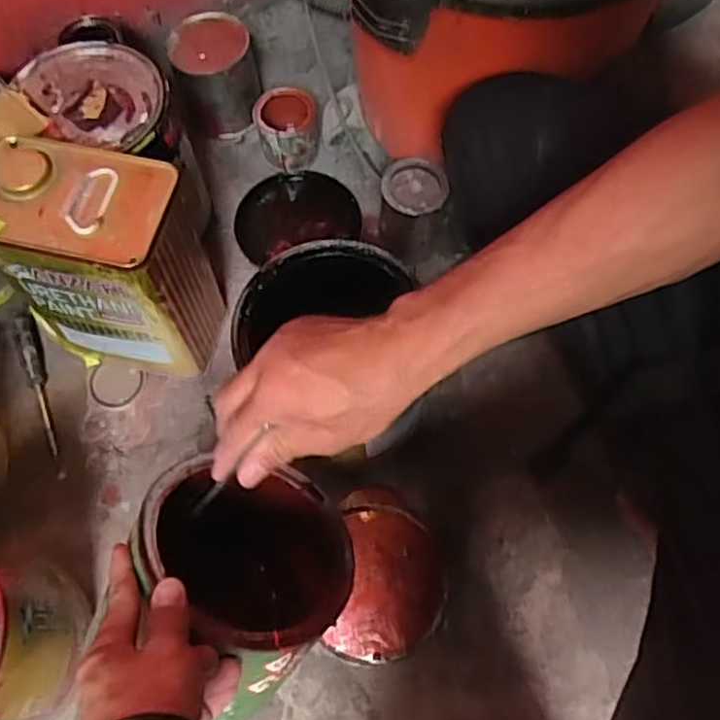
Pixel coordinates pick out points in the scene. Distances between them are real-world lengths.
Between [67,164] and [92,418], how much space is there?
0.290 metres

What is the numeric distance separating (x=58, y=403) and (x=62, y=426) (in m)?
0.027

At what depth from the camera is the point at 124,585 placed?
44.9 centimetres

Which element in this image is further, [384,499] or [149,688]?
[384,499]

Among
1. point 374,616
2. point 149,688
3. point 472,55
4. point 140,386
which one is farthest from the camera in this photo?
point 140,386

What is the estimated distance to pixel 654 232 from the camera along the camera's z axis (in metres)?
0.368

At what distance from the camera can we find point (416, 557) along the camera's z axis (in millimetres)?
681

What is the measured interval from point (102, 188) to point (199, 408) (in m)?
0.275

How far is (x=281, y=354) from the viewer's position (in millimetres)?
426

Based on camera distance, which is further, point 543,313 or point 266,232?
point 266,232

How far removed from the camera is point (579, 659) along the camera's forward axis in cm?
65.4

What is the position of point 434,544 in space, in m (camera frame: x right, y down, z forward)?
(0.074, 0.183, 0.689)

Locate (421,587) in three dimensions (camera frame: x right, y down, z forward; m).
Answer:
(0.059, 0.220, 0.673)

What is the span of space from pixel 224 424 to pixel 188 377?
0.988ft

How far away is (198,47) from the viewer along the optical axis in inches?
30.87

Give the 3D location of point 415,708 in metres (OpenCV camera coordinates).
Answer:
(0.051, 0.324, 0.647)

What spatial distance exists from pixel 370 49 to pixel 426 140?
0.105 meters

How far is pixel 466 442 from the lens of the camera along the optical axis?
0.714 m

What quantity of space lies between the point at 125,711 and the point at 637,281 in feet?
1.154

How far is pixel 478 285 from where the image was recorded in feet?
1.323

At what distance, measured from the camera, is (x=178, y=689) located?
1.170 feet

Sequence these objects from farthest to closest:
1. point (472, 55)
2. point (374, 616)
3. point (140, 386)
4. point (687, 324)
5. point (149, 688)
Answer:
1. point (140, 386)
2. point (374, 616)
3. point (472, 55)
4. point (687, 324)
5. point (149, 688)

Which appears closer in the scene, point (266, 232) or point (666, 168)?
point (666, 168)
